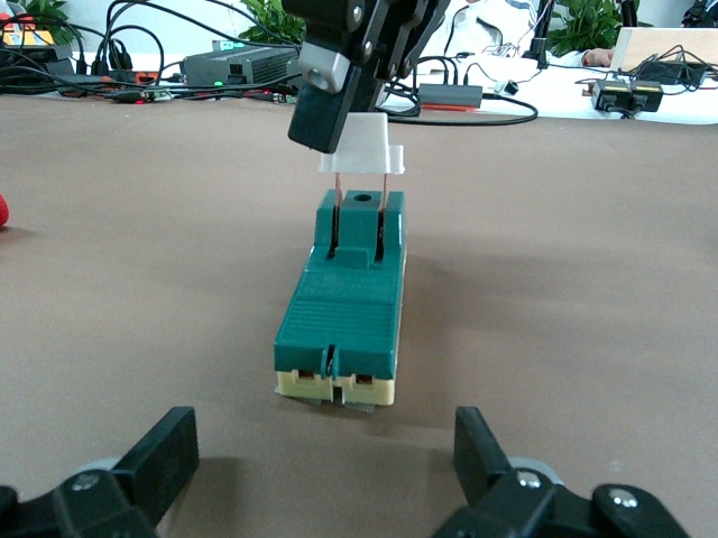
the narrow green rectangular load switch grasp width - 44 mm
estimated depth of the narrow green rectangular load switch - 158 mm
